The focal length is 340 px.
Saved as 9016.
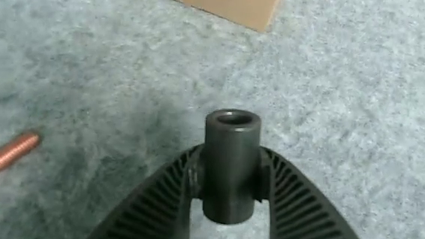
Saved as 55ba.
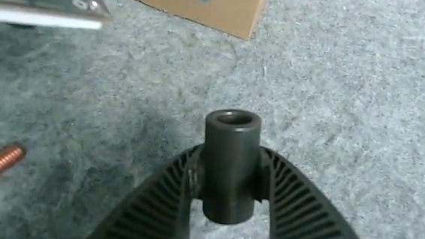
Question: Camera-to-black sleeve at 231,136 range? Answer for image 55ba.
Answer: 4.4 inches

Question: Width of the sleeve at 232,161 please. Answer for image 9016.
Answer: 0.7 inches

